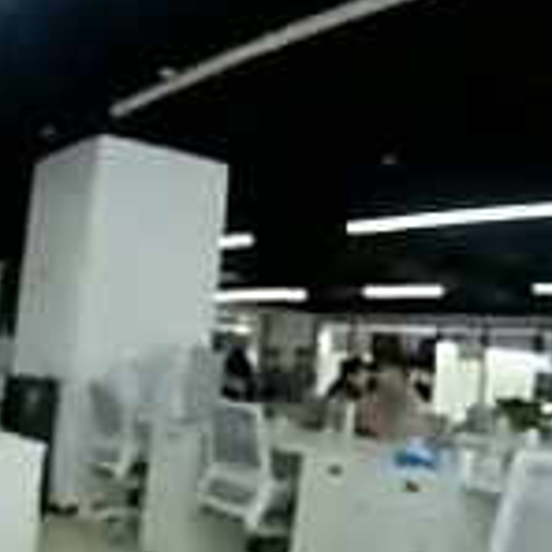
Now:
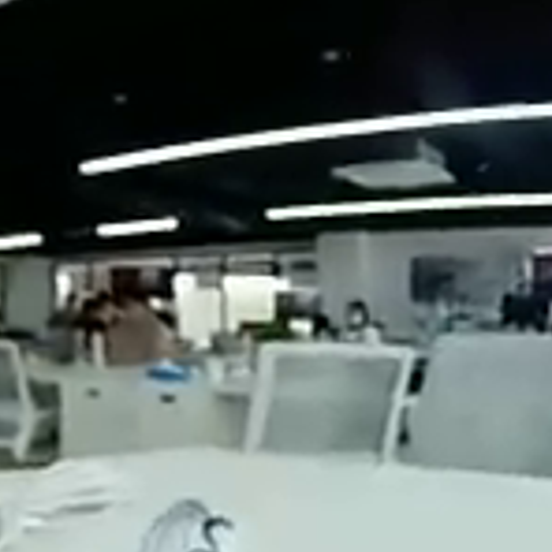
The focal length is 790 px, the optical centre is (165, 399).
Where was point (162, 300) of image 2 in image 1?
[421, 370]
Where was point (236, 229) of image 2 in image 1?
[502, 301]
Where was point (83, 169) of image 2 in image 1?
[350, 228]
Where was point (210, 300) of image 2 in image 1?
[470, 372]
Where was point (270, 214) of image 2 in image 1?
[537, 288]
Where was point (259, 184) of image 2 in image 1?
[527, 256]
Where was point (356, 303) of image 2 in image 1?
out of view
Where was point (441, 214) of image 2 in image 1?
out of view
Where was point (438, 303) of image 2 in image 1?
out of view
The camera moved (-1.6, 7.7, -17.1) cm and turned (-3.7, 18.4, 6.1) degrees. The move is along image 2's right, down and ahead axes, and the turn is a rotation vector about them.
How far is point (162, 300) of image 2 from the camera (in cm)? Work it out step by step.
In image 1: (421, 370)
Lens distortion: too large to triangulate
Estimated depth ≈ 494.0 cm
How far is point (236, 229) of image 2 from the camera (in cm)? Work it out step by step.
In image 1: (502, 301)
Lens distortion: too large to triangulate
Estimated depth ≈ 484.5 cm
